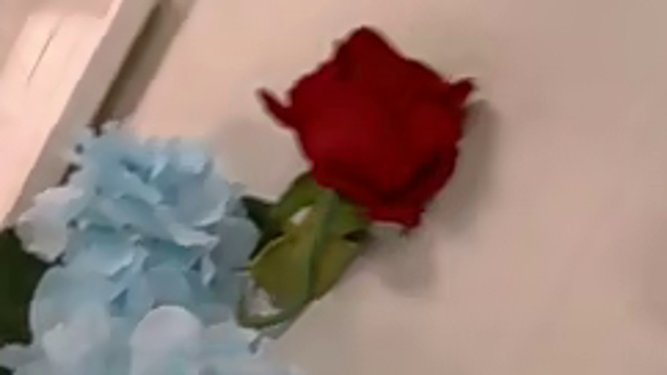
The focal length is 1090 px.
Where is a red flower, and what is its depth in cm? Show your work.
Position in the image: (381, 130)
Edge pixels: (311, 75), (454, 173)
Apparent size = sqrt((454 - 311)^2 + (173 - 75)^2) = 173 px
True size: about 7.3 cm
Distance = focal length * true size / apparent size = 1090 * 7.3 / 173 = 46.0 cm
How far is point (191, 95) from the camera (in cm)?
67.8
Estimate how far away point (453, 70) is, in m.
0.486
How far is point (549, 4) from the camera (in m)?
0.454
